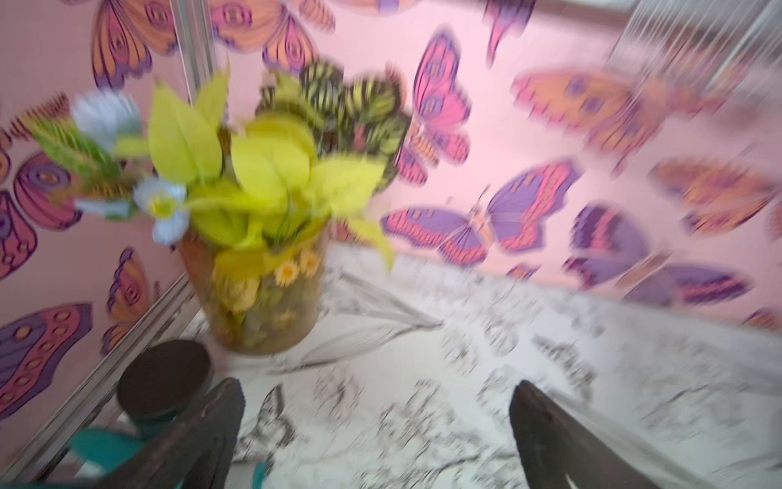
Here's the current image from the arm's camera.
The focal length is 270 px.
Seen from the wrist camera, the potted plant near (253, 202) is offset from the fingertips by 0.10 meters to the left.
In camera coordinates, the potted plant near (253, 202) has a depth of 0.21 meters.
